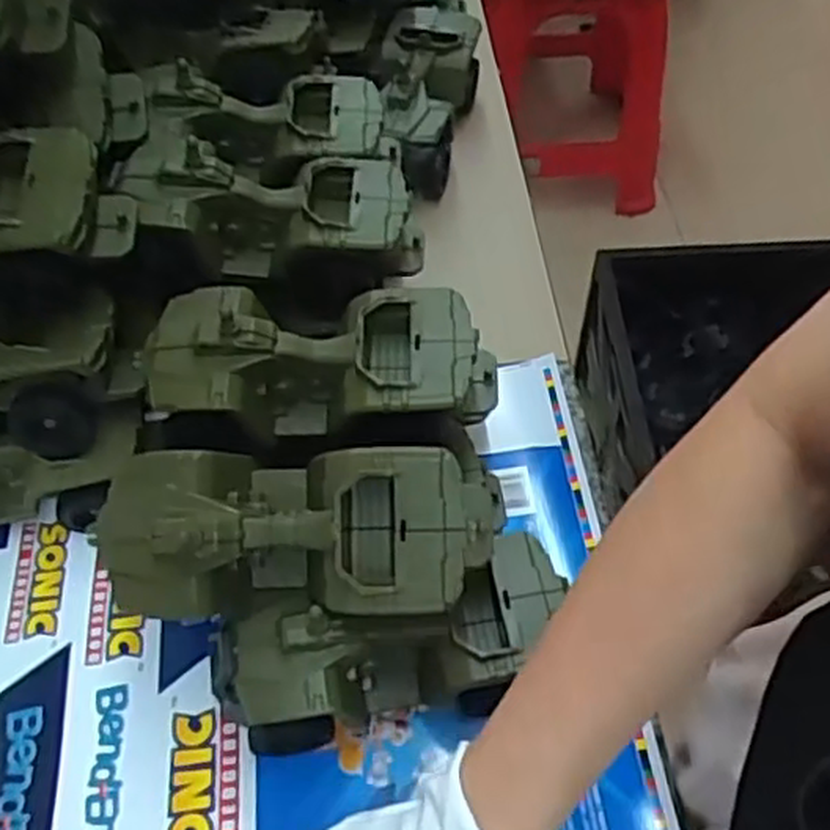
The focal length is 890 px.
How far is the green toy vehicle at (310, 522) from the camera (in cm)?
44.1
